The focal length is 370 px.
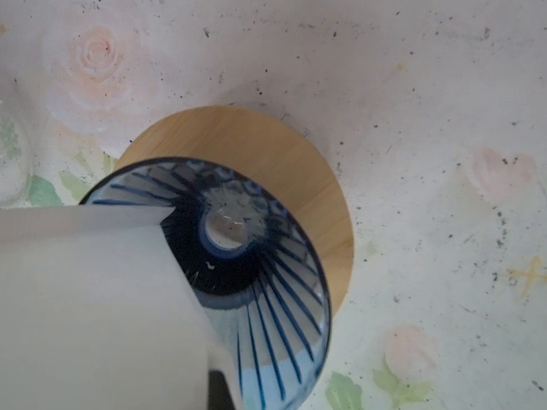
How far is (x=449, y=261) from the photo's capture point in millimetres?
278

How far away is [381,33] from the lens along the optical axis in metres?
0.242

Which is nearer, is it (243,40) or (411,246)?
(243,40)

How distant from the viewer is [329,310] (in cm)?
11.8

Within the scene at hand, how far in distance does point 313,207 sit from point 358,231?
0.121 m

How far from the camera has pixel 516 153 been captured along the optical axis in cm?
25.6

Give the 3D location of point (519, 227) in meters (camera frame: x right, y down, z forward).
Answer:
(0.150, 0.012, 0.268)

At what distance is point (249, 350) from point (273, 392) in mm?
20

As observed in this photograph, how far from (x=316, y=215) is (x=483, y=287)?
17.1cm

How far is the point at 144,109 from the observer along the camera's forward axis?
0.266 m

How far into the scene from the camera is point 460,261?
10.92 inches

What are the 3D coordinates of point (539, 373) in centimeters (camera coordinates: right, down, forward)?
(17.2, 10.3, 29.3)

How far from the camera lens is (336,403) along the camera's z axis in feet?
1.040

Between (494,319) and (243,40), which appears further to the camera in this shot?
(494,319)

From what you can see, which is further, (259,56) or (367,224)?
(367,224)

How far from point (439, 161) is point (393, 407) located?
17.8 centimetres

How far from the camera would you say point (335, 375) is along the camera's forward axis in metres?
0.310

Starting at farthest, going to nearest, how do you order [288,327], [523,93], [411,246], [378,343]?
[378,343] → [411,246] → [523,93] → [288,327]

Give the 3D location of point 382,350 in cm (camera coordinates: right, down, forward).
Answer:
(7.6, 10.0, 30.1)

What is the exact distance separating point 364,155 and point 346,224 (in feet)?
0.357

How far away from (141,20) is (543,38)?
24.8 centimetres

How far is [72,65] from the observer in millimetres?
261

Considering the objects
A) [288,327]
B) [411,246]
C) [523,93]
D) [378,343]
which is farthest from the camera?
[378,343]
